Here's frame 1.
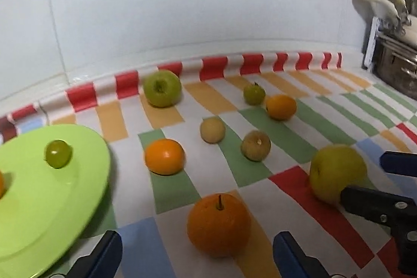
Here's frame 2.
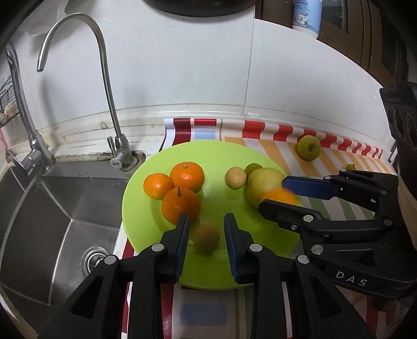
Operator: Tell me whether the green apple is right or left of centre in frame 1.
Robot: right
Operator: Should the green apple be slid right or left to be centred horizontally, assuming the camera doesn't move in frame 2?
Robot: left
